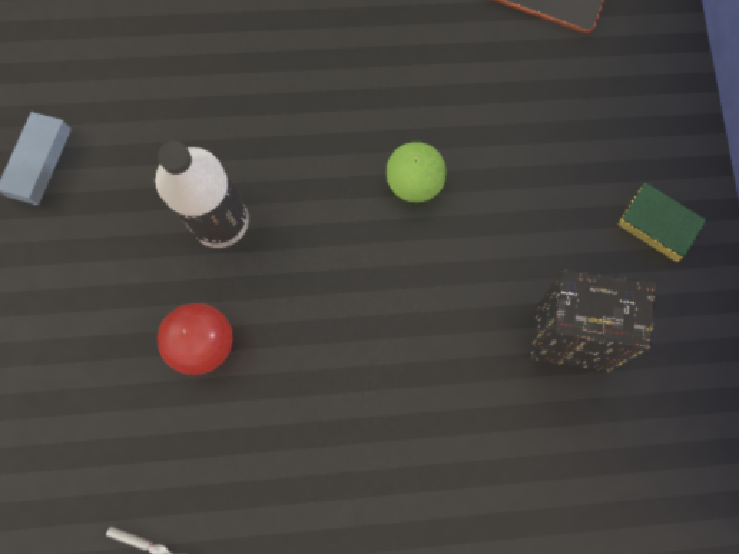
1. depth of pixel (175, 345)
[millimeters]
Approx. 893 mm
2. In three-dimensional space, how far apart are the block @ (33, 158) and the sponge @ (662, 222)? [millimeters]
Approx. 759 mm
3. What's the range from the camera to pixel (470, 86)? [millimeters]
Approx. 1032 mm
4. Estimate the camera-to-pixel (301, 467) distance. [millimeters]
Approx. 922 mm
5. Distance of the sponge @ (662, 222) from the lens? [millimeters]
Approx. 945 mm
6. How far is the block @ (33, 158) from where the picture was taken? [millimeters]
Approx. 1006 mm
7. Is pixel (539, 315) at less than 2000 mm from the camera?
Yes
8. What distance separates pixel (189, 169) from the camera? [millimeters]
Approx. 828 mm
